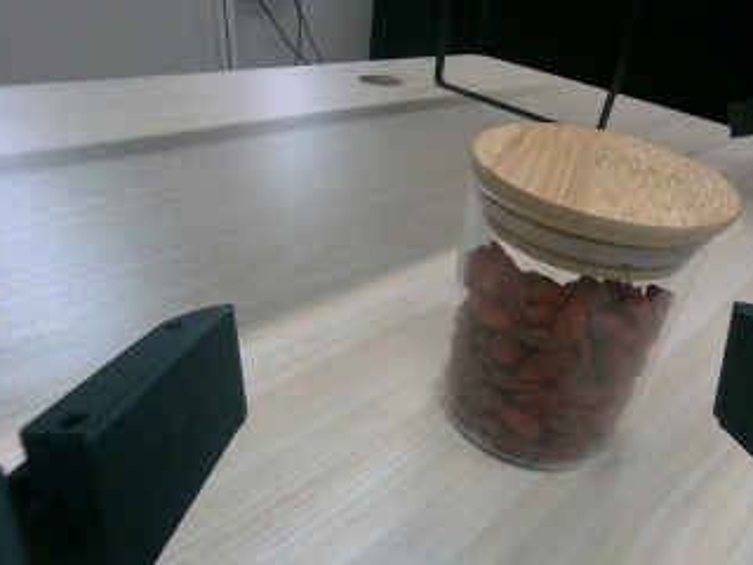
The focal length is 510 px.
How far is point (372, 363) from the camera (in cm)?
22.4
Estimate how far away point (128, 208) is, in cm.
31.2
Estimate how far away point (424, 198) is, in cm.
36.7
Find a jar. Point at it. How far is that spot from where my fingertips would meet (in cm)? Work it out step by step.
Where the fingertips would meet: pixel (479, 317), depth ≈ 11.4 cm
Jar: pixel (596, 208), depth ≈ 13.8 cm
Ahead = object depth - fingertip depth = 13.8 - 11.4 = 2.4 cm
Right of the fingertips ≈ 3.4 cm
Down from the fingertips ≈ -2.8 cm
Straight-line distance = √(ahead² + right² + down²) = √(2.4² + 3.4² + (-2.8)²) = 5.0 cm
